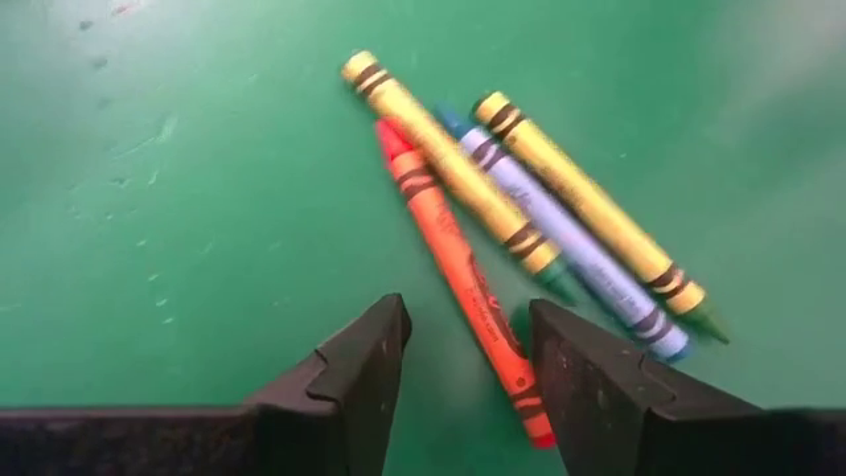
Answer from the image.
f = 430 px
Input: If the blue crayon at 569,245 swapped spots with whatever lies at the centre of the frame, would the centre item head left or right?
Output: right
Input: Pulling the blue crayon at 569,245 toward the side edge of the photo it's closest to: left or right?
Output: right
